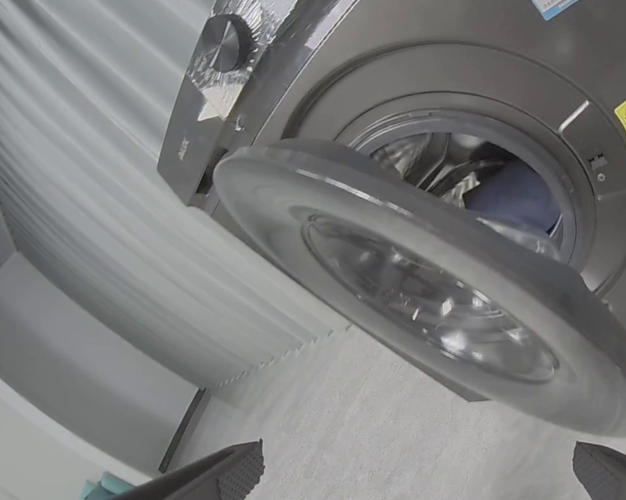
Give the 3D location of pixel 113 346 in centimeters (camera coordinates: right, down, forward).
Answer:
(-209.9, 93.1, 327.4)

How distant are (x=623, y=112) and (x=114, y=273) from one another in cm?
272.7

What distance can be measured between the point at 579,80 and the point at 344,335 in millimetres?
1557

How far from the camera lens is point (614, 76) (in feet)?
0.599

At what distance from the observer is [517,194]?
0.446 meters

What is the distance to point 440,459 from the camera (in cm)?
67.9

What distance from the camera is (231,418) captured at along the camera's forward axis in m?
2.433

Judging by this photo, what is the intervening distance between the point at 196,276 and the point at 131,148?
77.7cm

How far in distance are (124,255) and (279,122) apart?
2044 millimetres

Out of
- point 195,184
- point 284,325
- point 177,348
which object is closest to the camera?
point 195,184

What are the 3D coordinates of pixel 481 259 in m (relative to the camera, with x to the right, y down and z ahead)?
(0.071, 0.003, 0.130)

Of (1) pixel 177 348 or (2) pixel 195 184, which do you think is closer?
(2) pixel 195 184

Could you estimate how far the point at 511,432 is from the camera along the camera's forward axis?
1.858 ft

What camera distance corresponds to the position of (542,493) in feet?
1.368

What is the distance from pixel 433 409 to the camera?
819 millimetres

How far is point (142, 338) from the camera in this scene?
3148 millimetres

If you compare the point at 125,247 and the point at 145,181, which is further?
the point at 125,247

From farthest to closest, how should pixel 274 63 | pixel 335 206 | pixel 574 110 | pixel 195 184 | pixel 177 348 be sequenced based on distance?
pixel 177 348 → pixel 195 184 → pixel 274 63 → pixel 574 110 → pixel 335 206

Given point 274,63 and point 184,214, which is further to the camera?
point 184,214

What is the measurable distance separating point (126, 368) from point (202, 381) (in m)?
0.812

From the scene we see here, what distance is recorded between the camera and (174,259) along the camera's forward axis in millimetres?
1858

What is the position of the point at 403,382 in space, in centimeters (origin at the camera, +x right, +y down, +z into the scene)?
(27.9, 43.4, 101.1)

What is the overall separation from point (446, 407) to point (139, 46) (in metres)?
1.472
